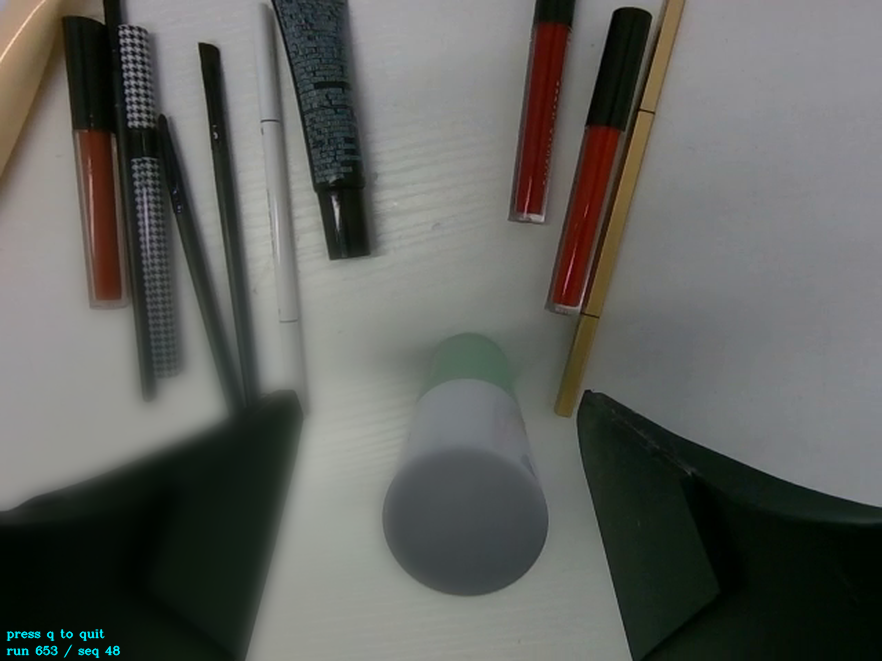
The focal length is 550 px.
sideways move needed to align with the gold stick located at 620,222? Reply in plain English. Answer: Around 6.5 cm to the right.
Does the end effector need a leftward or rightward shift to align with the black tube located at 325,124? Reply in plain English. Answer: Left, as far as I can tell.
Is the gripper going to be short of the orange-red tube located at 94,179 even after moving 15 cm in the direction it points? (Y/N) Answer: N.
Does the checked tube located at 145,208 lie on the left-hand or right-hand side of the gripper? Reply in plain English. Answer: Left, judging by the image.
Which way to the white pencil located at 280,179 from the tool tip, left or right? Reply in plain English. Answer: Easy: left.
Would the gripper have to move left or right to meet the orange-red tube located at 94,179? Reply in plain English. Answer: From what I can see, left.
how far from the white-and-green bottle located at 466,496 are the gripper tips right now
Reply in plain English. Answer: 5.7 cm away.
